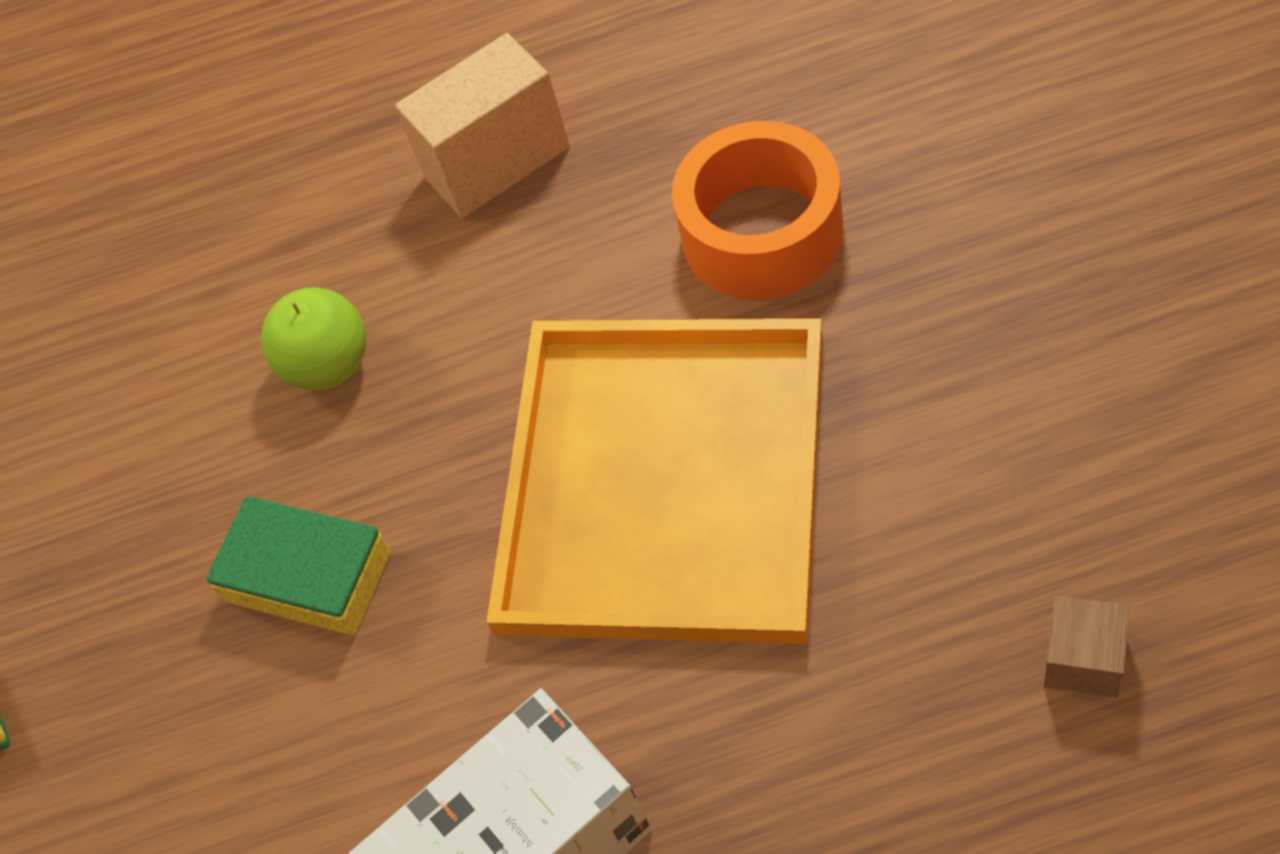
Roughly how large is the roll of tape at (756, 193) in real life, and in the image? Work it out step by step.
Real size ≈ 11.4 cm
Endpoints: (742, 123), (777, 296)
Apparent size = √((777 − 742)² + (296 − 123)²) = 177 px
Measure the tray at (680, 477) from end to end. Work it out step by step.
Real size ≈ 18.0 cm
Endpoints: (509, 473), (815, 481)
Apparent size = √((815 − 509)² + (481 − 473)²) = 306 px
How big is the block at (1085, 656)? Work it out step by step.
Real size ≈ 4.9 cm
Endpoints: (1081, 692), (1093, 600)
Apparent size = √((1093 − 1081)² + (692 − 600)²) = 93 px
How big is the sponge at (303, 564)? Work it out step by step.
Real size ≈ 9.4 cm
Endpoints: (222, 543), (376, 584)
Apparent size = √((376 − 222)² + (584 − 543)²) = 159 px
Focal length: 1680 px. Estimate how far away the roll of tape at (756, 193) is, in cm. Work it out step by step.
Distance = focal length × real size ÷ apparent size = 1680 × 11.4 ÷ 177 = 108.2 cm
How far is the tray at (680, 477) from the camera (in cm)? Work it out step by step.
Distance = focal length × real size ÷ apparent size = 1680 × 18.0 ÷ 306 = 98.8 cm
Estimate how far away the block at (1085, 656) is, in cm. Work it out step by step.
Distance = focal length × real size ÷ apparent size = 1680 × 4.9 ÷ 93 = 88.5 cm
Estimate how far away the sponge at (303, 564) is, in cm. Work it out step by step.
Distance = focal length × real size ÷ apparent size = 1680 × 9.4 ÷ 159 = 99.3 cm
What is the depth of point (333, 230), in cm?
113.0
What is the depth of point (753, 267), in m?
1.018
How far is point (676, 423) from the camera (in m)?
1.006
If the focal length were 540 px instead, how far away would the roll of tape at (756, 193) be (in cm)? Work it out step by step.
Distance = focal length × real size ÷ apparent size = 540 × 11.4 ÷ 177 = 34.8 cm
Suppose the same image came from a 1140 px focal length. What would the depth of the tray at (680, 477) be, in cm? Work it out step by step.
Distance = focal length × real size ÷ apparent size = 1140 × 18.0 ÷ 306 = 67.1 cm
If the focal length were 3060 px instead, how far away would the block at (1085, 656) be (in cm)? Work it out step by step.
Distance = focal length × real size ÷ apparent size = 3060 × 4.9 ÷ 93 = 161.2 cm
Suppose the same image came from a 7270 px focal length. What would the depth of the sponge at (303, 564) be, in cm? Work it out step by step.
Distance = focal length × real size ÷ apparent size = 7270 × 9.4 ÷ 159 = 429.8 cm
